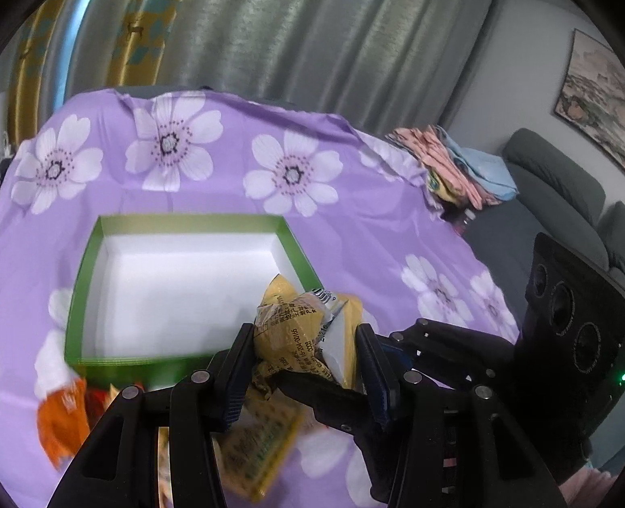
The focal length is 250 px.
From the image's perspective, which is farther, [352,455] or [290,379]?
[352,455]

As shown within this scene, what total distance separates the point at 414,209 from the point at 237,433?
72.3 centimetres

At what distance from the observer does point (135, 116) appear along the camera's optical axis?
0.337 metres

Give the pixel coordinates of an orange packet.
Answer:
[63,416]

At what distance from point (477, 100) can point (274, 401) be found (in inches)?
65.15

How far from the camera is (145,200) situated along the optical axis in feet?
1.252

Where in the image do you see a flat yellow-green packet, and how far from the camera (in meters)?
(257,448), 0.159 meters

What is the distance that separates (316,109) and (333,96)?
0.338 feet

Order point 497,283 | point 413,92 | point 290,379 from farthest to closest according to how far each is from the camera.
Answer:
point 413,92 → point 497,283 → point 290,379

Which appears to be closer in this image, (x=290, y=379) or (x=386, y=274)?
(x=290, y=379)

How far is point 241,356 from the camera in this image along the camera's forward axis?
0.095 meters

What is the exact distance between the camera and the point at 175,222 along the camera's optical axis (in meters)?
0.291

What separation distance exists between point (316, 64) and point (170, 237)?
0.929m

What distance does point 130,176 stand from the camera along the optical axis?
0.416 m

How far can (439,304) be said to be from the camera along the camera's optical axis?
0.459 meters

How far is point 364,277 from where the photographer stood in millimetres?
431

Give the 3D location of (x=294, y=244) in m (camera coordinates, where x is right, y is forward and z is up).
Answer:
(-0.024, 0.330, 0.012)

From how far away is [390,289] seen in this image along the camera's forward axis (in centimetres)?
43.4

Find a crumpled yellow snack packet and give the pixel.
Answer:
[297,332]

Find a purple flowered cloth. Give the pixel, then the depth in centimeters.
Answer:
(350, 214), 59.3 centimeters

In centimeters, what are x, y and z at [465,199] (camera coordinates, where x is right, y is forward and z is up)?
(51.9, 71.6, 19.0)
